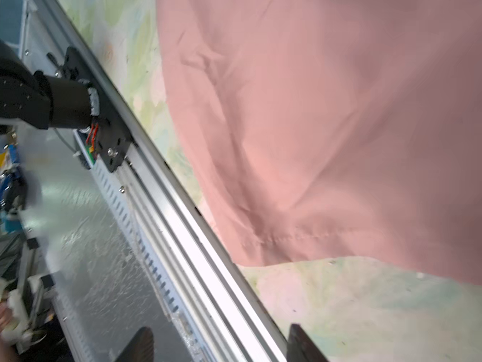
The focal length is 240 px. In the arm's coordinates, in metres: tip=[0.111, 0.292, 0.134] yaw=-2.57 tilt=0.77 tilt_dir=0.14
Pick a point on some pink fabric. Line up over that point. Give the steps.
Pink fabric: pixel (361, 94)
Going straight down, the gripper lands at: (320, 244)
Gap right in the image ≈ 0.019 m
Gap up in the image ≈ 0.100 m
Image right, in the arm's axes = (cos(yaw), sin(yaw)) = (cos(-2.57), sin(-2.57)) = (-0.841, -0.541)
Image up, in the arm's axes = (-sin(yaw), cos(yaw)) = (0.541, -0.841)
Move = gap right * image right + gap up * image up = 0.019 * (-0.841, -0.541) + 0.100 * (0.541, -0.841) = (0.038, -0.094) m
New position = tip + move = (0.111, 0.292) + (0.038, -0.094) = (0.149, 0.198) m
Distance to move = sqrt(0.038^2 + (-0.094)^2) = 0.101 m
Lined up before moving (within 0.02 m)? 0.101 >= 0.02, so no
